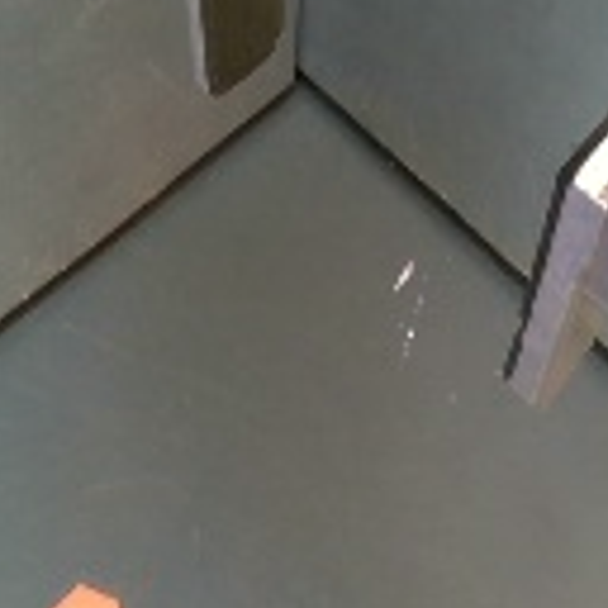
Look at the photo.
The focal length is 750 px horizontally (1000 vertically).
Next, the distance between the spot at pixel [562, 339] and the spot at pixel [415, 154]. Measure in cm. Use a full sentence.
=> A string stretched from the spot at pixel [562, 339] to the spot at pixel [415, 154] would measure 28.6 centimeters.
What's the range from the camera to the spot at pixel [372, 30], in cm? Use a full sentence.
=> Relative to the camera, the spot at pixel [372, 30] sits at a depth of 41.2 centimeters.
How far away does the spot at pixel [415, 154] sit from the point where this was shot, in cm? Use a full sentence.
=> Along the camera's viewing axis, the spot at pixel [415, 154] is 40.2 centimeters out.
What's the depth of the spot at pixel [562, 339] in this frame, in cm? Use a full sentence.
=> The image puts the spot at pixel [562, 339] at a depth of 12.4 centimeters.
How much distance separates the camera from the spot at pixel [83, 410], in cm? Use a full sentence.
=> From the viewpoint of this photo, the spot at pixel [83, 410] is 34.1 centimeters away.
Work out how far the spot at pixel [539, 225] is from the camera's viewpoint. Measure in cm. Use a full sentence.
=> Measured from the camera, the spot at pixel [539, 225] is 36.3 centimeters away.
